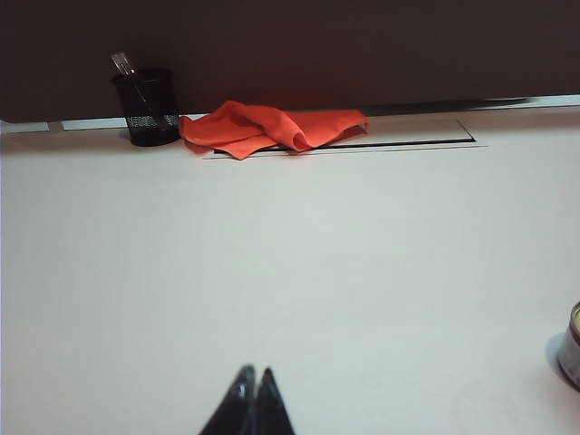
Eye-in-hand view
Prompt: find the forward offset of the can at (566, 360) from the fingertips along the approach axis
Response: 4.6 inches.

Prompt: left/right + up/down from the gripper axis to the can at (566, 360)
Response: 6.8 inches right; 4.7 inches down.

